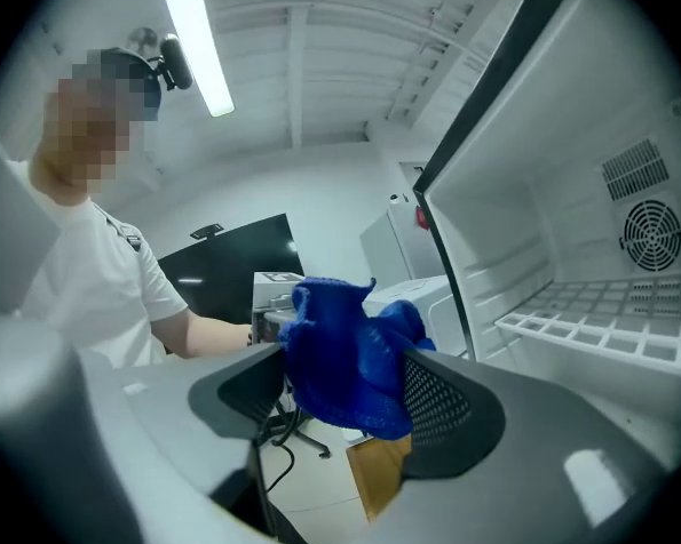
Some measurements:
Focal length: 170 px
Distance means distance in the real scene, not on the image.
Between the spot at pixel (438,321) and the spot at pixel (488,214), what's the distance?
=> 37.4 centimetres
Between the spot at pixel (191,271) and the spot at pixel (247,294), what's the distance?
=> 50.5 centimetres
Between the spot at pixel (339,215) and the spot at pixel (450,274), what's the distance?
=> 157.3 centimetres
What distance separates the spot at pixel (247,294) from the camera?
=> 111.0 centimetres
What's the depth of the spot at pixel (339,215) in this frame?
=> 167.2 centimetres
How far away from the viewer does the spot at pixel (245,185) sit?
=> 159.4 centimetres
